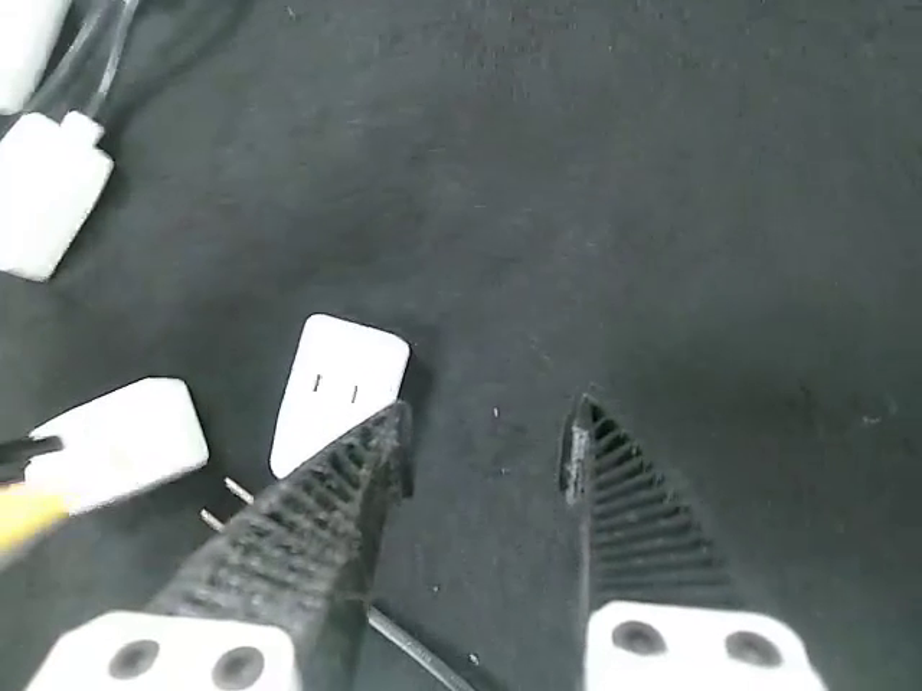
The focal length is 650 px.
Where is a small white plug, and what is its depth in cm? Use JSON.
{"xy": [55, 173], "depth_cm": 21.3}
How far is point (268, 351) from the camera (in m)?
0.21
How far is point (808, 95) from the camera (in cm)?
19.4
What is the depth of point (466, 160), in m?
0.21
